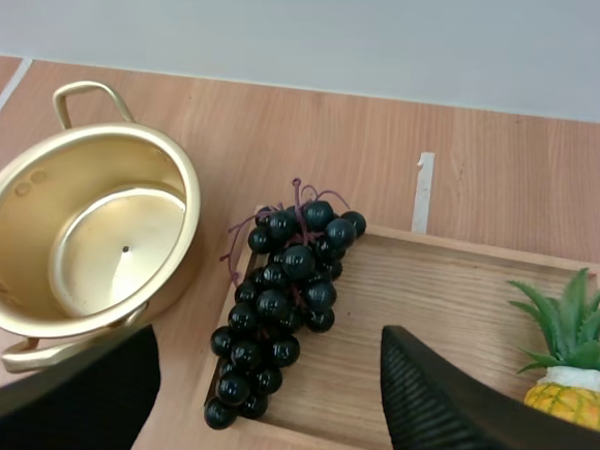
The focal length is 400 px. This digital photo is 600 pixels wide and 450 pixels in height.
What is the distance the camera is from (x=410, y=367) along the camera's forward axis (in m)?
0.09

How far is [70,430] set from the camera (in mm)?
77

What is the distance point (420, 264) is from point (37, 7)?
427 mm

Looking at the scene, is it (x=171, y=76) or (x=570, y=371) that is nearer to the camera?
(x=570, y=371)

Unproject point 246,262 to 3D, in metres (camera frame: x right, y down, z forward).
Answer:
(-0.040, 0.028, 0.303)

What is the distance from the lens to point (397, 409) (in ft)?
0.32

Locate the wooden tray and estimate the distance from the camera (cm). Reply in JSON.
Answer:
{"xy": [425, 324], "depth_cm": 28.3}

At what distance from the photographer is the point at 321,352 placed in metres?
0.28

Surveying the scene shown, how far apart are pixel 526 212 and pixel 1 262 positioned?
1.316ft

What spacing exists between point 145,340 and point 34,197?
271 millimetres

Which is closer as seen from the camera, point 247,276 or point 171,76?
point 247,276

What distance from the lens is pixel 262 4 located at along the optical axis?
0.33 m

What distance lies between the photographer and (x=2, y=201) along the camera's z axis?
11.68 inches

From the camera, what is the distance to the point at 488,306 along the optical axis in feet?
0.93

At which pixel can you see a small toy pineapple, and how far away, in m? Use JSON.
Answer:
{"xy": [580, 365], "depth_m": 0.214}

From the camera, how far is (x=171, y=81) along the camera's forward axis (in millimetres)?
428

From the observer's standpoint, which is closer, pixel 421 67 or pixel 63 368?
pixel 63 368

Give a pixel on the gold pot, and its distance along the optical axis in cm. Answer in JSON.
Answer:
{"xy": [85, 235], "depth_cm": 35.2}

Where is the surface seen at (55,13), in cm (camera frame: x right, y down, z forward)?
(-23.5, -20.3, 39.6)

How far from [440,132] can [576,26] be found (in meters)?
0.12
